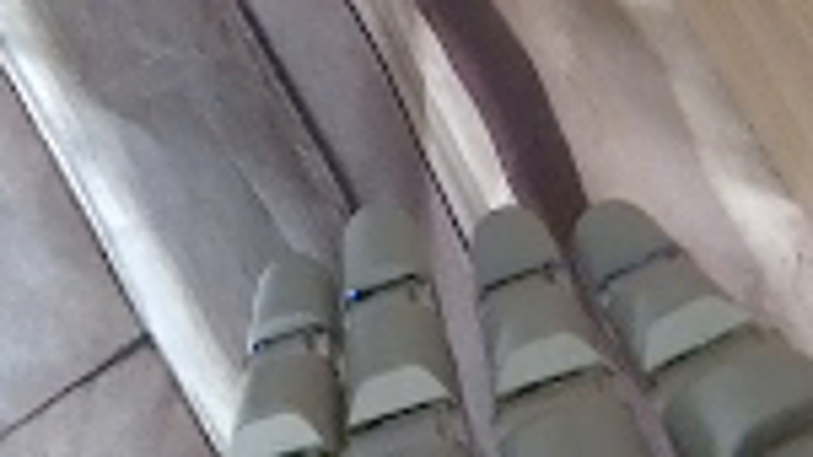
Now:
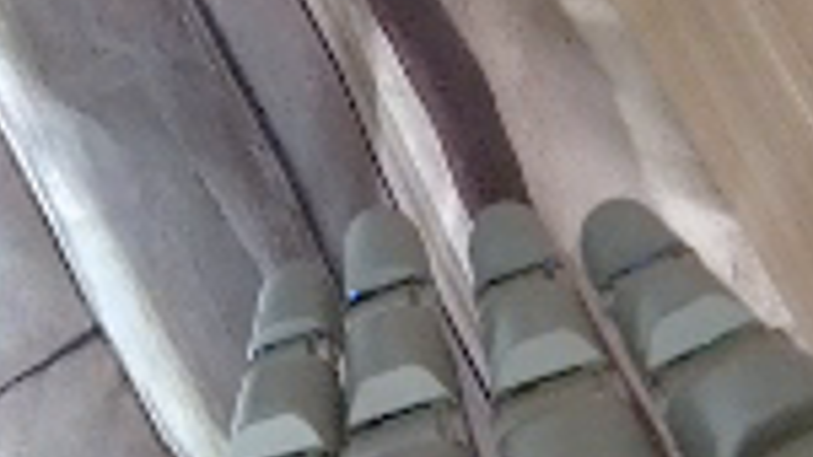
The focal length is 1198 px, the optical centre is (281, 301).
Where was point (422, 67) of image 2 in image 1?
[470, 60]
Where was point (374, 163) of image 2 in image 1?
[422, 159]
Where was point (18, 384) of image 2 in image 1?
[67, 395]
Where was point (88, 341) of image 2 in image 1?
[136, 350]
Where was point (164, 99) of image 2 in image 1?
[207, 101]
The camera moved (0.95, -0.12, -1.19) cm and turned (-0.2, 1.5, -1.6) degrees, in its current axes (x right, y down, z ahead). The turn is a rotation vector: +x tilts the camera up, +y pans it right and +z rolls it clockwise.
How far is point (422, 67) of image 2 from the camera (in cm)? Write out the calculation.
Match in image 1: (470, 60)
Lens distortion: small, but non-square pixels can throw off triangulation
Estimated depth ~ 62.2 cm
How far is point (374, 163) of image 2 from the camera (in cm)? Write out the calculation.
Match in image 1: (422, 159)
Lens distortion: small, but non-square pixels can throw off triangulation
Estimated depth ~ 62.7 cm
